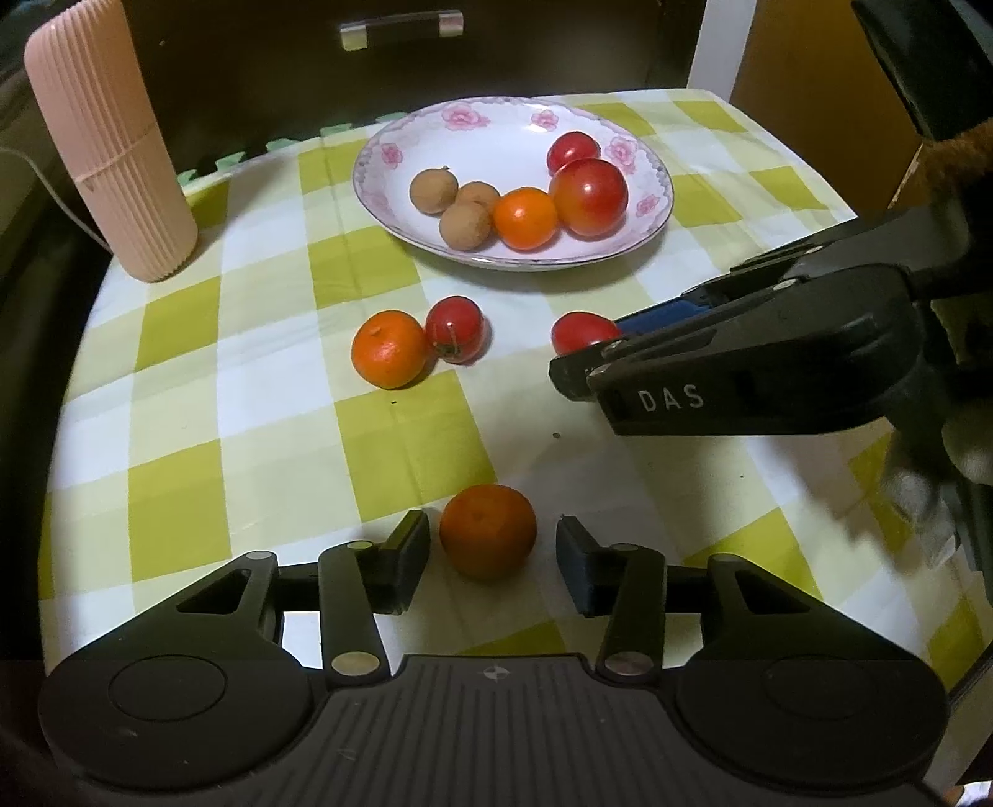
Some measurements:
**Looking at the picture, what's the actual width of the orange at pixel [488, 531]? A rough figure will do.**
3 centimetres.

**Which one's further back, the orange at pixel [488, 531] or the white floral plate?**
The white floral plate.

